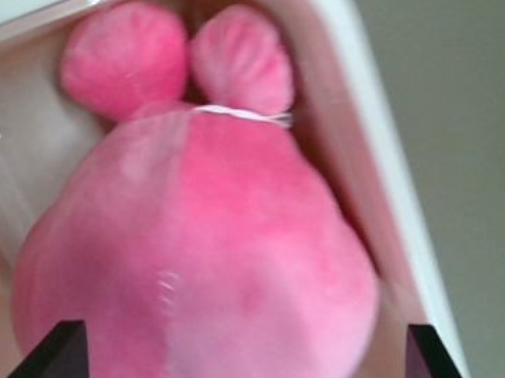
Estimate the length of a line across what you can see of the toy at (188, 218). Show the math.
Real size ~ 13.2 cm
Endpoints: (45, 213), (348, 225)
Apparent size = sqrt((348 - 45)**2 + (225 - 213)**2) = 303 px
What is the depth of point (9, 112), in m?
0.307
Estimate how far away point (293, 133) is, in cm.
30.9
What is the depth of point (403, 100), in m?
0.383
